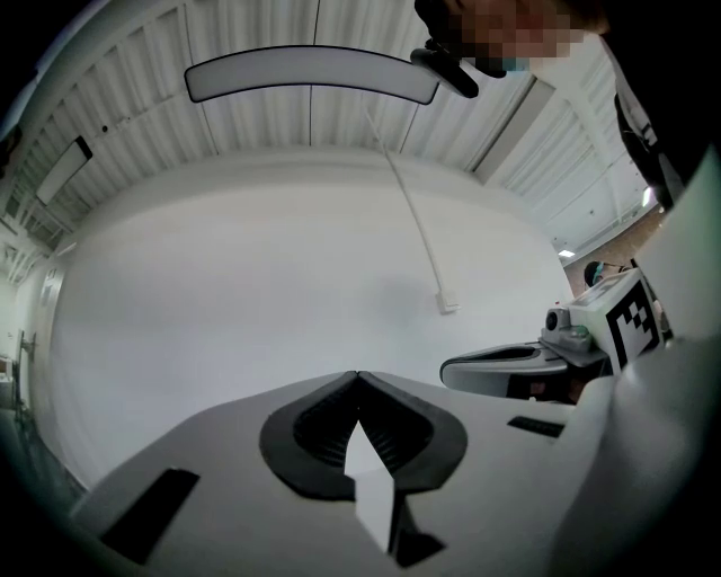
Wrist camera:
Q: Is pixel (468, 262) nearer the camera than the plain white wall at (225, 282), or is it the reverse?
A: the plain white wall at (225, 282)
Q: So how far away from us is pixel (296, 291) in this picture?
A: about 53.8 centimetres
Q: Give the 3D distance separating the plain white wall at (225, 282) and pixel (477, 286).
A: about 98.5 centimetres
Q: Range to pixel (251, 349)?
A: about 45.2 centimetres
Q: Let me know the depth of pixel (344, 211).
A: about 69.3 centimetres
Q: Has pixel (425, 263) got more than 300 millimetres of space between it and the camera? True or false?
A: true
